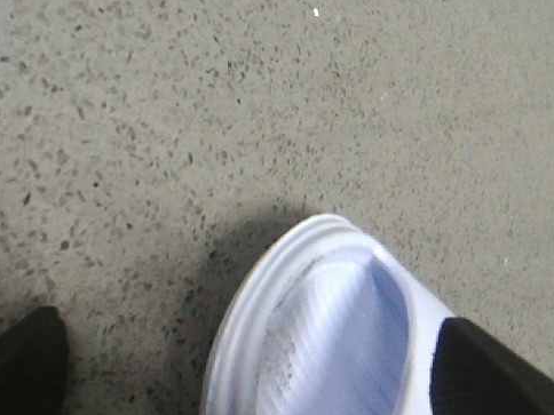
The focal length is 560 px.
> what is distance of the surface at (x=198, y=127) to the camera
Use metres.
0.162m, roughly.
> Quick one: depth of the surface at (x=53, y=40) in metres?
That's 0.130m.
> Report the depth difference of the surface at (x=489, y=321) with respect to the surface at (x=263, y=130). Use metres.
Just about 0.125m.
> How far away from the viewer does the surface at (x=303, y=381) sit in metres?
The depth is 0.164m.
> Quick one: depth of the surface at (x=123, y=188) in metres?
The surface at (x=123, y=188) sits about 0.142m away.
> Tell me how far into the scene the surface at (x=527, y=215) sits, measured from the camera. Use metres.
The camera is 0.362m from the surface at (x=527, y=215).
> How far apart are the surface at (x=198, y=127) and the surface at (x=527, y=215) in real space, point to point in metres?
0.270m or so.
